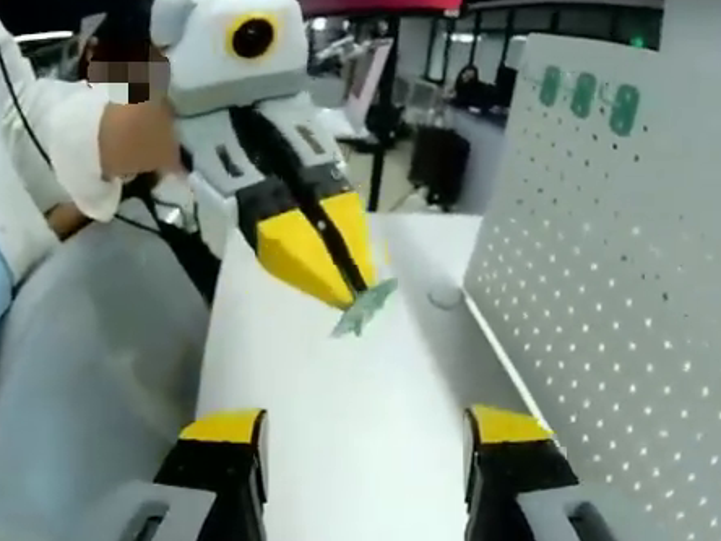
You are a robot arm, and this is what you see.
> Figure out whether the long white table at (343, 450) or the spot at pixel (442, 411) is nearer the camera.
long white table at (343, 450)
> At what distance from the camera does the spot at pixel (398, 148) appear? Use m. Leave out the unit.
4.039
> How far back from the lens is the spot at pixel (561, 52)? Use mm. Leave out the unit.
250
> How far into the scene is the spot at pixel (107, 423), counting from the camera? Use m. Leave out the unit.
0.206
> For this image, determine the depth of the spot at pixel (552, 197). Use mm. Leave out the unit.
304
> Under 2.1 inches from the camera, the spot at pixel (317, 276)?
no
